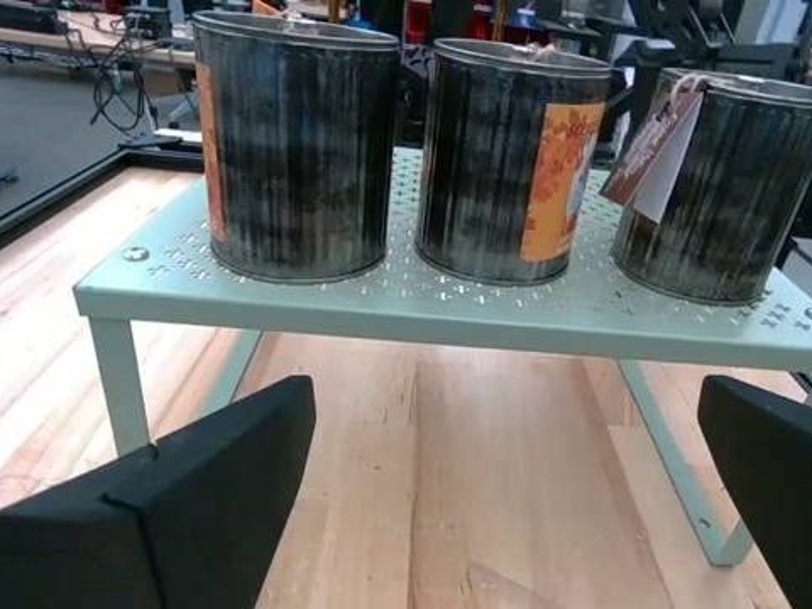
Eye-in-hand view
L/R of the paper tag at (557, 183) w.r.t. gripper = Right
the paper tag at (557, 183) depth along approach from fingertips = 13.2 cm
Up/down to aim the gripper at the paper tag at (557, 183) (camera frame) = Up
